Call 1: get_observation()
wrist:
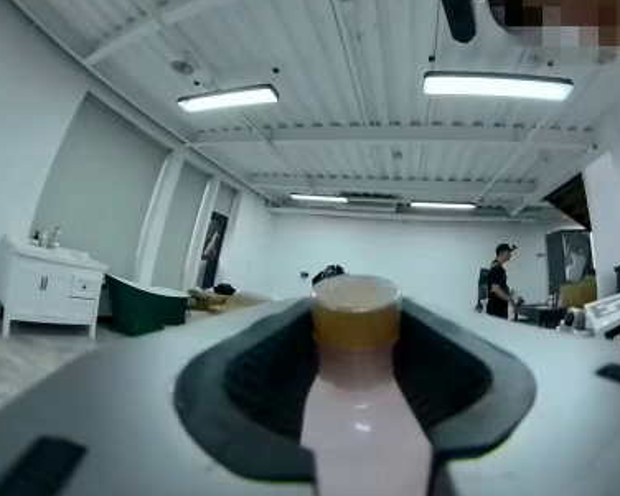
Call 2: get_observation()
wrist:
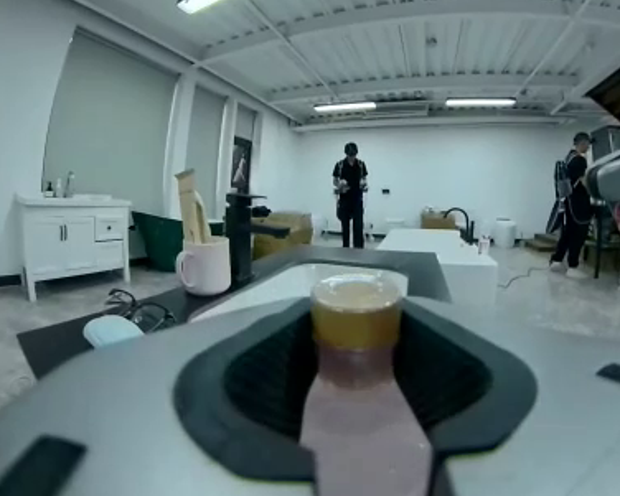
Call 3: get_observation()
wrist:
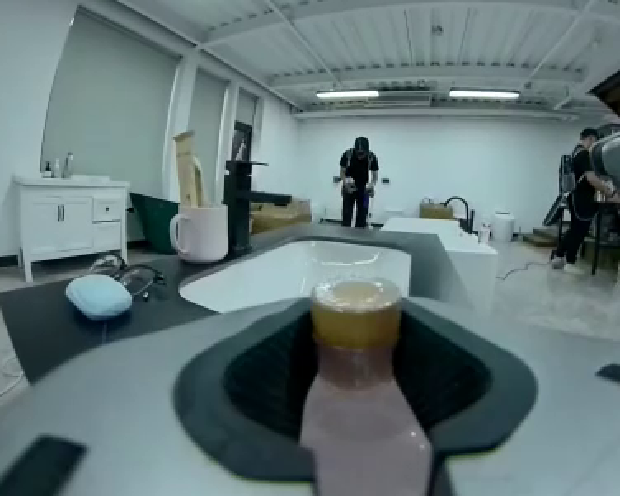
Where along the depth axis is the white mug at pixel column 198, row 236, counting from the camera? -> Close to 0.4 metres.
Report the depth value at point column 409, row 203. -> 4.2 metres.
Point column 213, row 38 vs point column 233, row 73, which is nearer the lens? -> That's point column 213, row 38.
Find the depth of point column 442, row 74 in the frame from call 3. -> Somewhere near 2.6 metres.
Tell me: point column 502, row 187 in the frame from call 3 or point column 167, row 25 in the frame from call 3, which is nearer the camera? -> That's point column 167, row 25 in the frame from call 3.
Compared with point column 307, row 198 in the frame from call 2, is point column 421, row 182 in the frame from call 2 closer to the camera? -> Yes.
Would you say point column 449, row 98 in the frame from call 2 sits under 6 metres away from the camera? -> Yes.
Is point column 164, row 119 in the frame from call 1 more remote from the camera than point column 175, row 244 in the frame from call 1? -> No.
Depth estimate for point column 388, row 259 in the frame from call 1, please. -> It's about 4.5 metres away.
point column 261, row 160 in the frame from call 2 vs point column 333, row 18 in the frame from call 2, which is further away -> Point column 261, row 160 in the frame from call 2 lies farther out.
